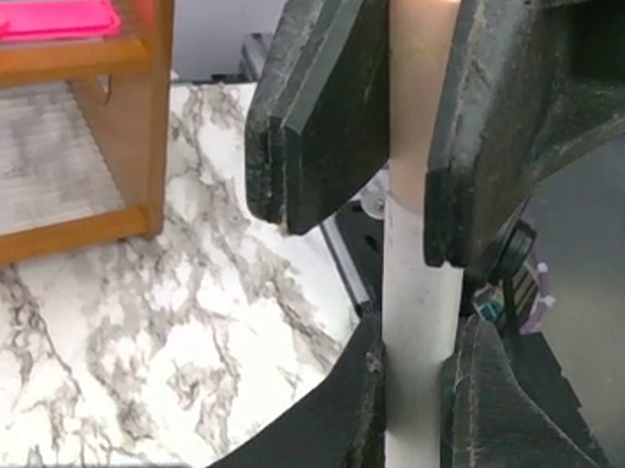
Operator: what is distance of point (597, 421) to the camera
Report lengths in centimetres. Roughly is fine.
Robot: 51 centimeters
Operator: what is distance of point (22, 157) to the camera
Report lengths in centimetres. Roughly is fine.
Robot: 58 centimeters
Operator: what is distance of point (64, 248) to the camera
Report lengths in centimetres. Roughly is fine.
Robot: 52 centimeters
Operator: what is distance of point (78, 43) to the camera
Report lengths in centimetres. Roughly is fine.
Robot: 43 centimeters
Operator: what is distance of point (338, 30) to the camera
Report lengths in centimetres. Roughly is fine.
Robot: 9 centimeters
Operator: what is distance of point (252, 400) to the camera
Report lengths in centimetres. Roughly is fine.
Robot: 48 centimeters
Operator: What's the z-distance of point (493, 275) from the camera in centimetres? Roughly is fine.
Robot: 45 centimeters
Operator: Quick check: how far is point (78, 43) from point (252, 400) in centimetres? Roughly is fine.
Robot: 23 centimeters
